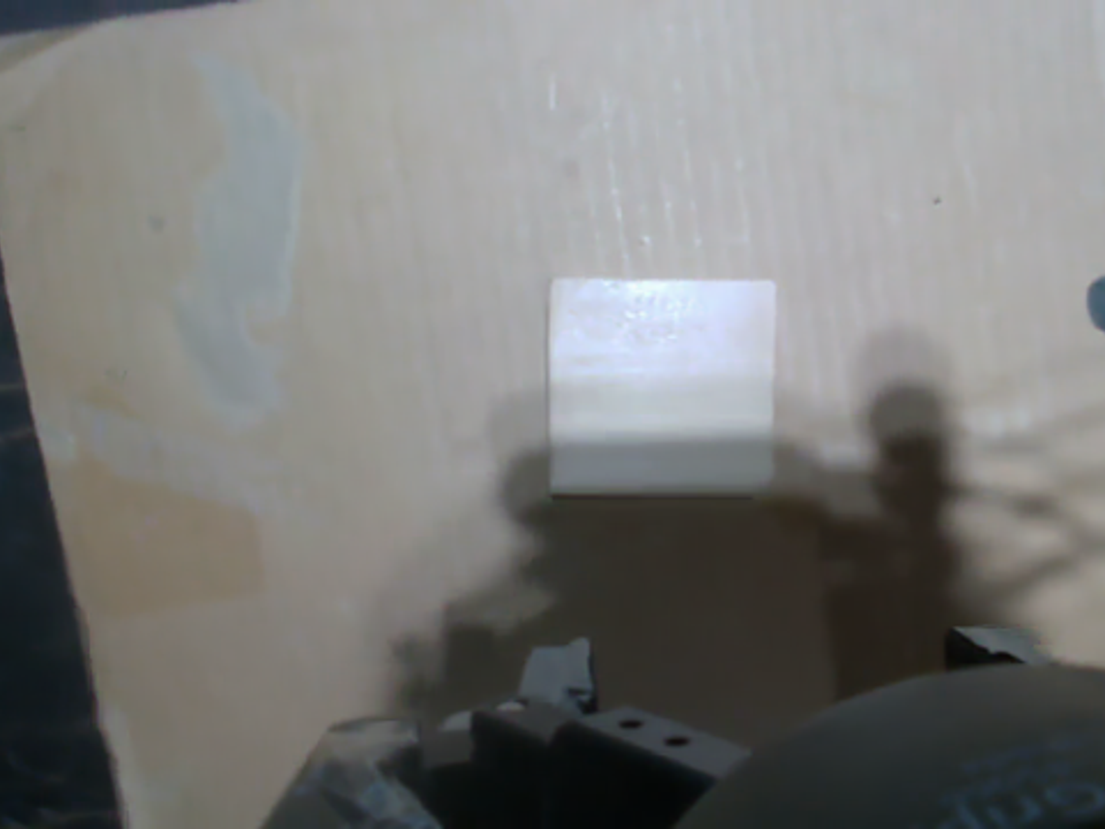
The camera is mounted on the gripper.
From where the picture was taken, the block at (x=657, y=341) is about 272 millimeters away.
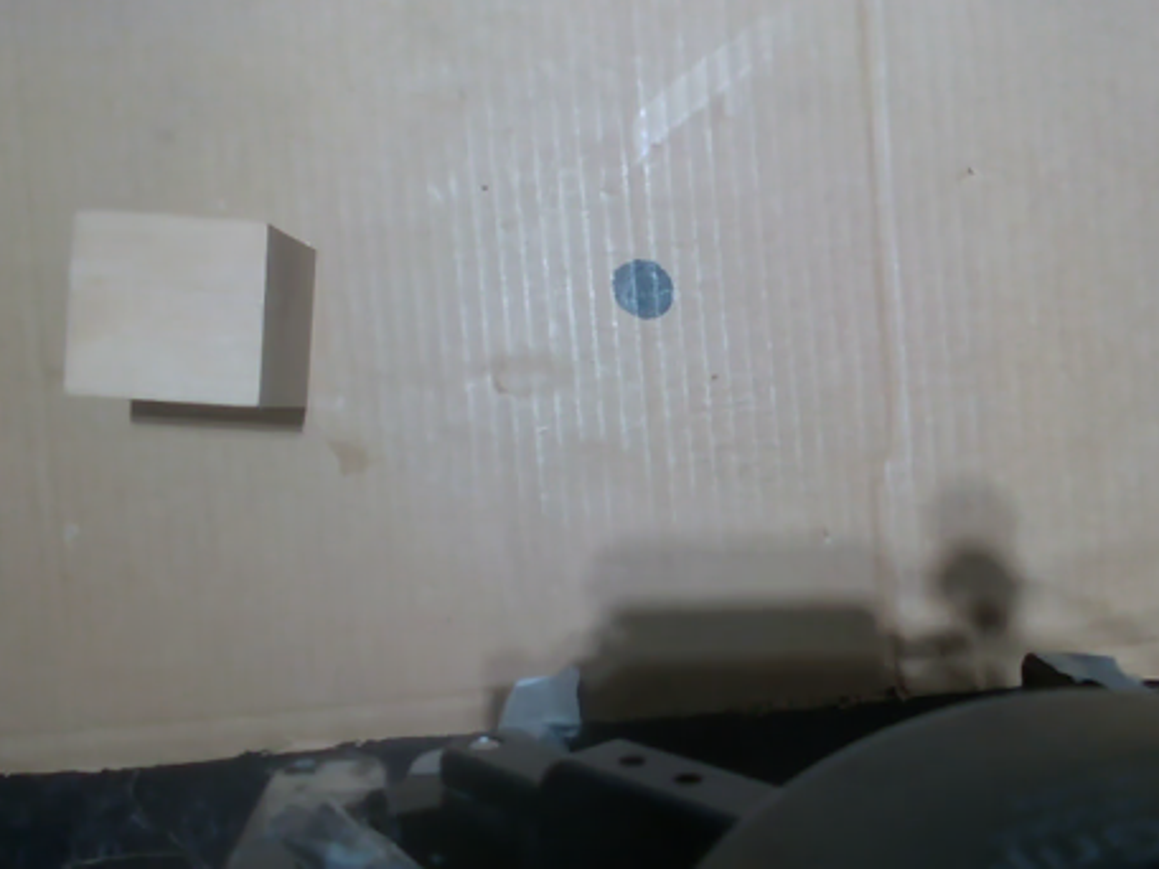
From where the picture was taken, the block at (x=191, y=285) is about 355 millimeters away.
